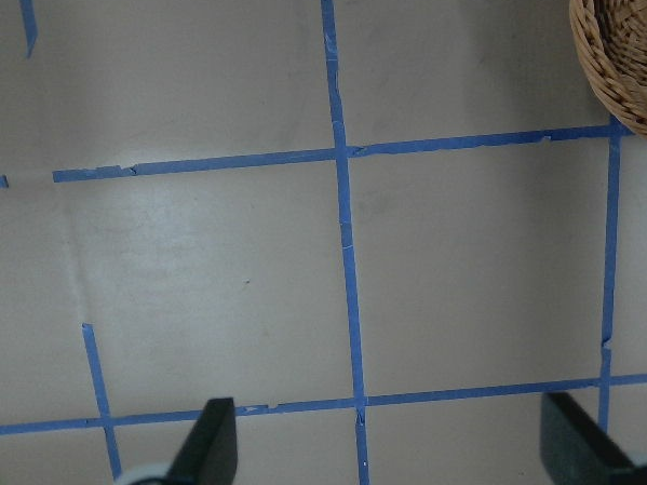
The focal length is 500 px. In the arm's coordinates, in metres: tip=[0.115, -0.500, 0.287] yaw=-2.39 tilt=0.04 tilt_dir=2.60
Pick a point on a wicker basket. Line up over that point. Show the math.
Wicker basket: pixel (630, 12)
Spot straight below the gripper: (358, 241)
Gap right in the picture ≈ 0.218 m
Gap up in the picture ≈ 0.185 m
Picture right, in the arm's axes = (cos(yaw), sin(yaw)) = (cos(-2.39), sin(-2.39)) = (-0.731, -0.683)
Picture up, in the arm's axes = (-sin(yaw), cos(yaw)) = (0.683, -0.731)
Move = gap right × picture right + gap up × picture up = 0.218 × (-0.731, -0.683) + 0.185 × (0.683, -0.731) = (-0.033, -0.284) m
Goal = tip + move = (0.115, -0.500) + (-0.033, -0.284) = (0.082, -0.784) m
Length of the move = √((-0.033)² + (-0.284)²) = 0.286 m
Lined up to begin with (within 0.02 m)? 0.286 ≥ 0.02, so no
